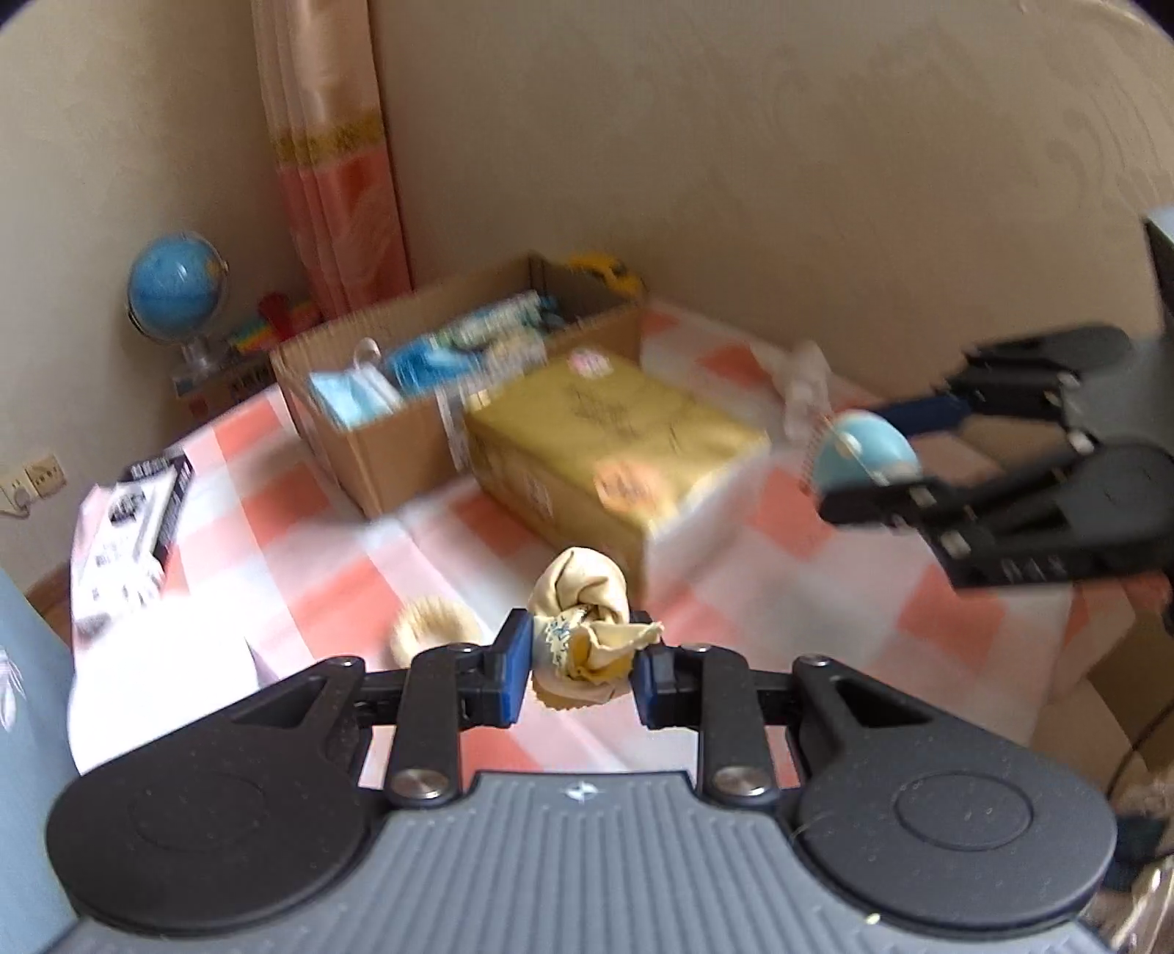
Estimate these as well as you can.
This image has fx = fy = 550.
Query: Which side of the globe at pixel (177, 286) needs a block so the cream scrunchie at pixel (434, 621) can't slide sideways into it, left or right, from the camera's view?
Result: right
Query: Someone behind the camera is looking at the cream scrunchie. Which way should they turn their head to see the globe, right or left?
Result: left
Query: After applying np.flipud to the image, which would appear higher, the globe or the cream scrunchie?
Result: the cream scrunchie
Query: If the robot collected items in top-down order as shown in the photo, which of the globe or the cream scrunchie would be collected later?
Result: the cream scrunchie
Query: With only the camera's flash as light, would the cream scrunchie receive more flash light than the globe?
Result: yes
